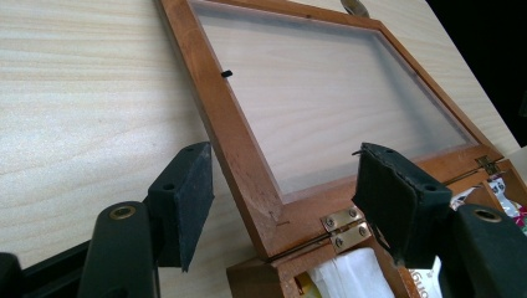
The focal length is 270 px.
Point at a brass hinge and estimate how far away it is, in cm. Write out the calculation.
Location: (344, 224)
Endpoints: (339, 211), (354, 245)
Apparent size = √((354 − 339)² + (245 − 211)²) = 37 px
Physical size ≈ 1.6 cm
Distance = focal length × physical size ÷ apparent size = 270 × 1.6 ÷ 37 = 11.7 cm
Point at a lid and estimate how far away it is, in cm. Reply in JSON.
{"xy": [325, 88], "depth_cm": 24.0}
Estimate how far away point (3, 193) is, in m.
0.110
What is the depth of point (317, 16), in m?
0.257
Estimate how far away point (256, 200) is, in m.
0.112
